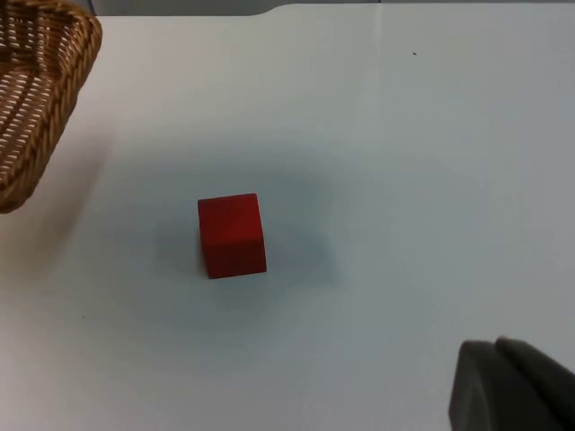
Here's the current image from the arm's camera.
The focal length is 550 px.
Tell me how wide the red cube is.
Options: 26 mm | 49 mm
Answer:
49 mm
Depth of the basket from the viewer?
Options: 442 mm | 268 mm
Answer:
442 mm
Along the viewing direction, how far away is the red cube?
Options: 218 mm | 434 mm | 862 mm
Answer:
434 mm
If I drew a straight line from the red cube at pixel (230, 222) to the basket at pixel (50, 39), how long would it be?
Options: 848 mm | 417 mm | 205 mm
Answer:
205 mm
